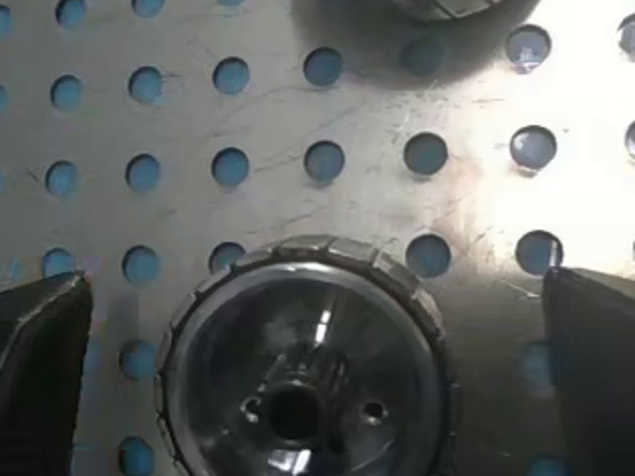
The distance between the lens and pixel (130, 454) is 12.3 cm.
A straight line from pixel (490, 105) to pixel (434, 271) would be 2.5 cm long.
Of pixel (440, 128) and pixel (240, 275), the one sitting further away is pixel (440, 128).
By my estimate, pixel (627, 247) is 11.1 cm from the camera.
The distance from the camera to pixel (496, 301) comes out to 11.3 cm.
The camera sees pixel (490, 105) at a depth of 11.7 cm.
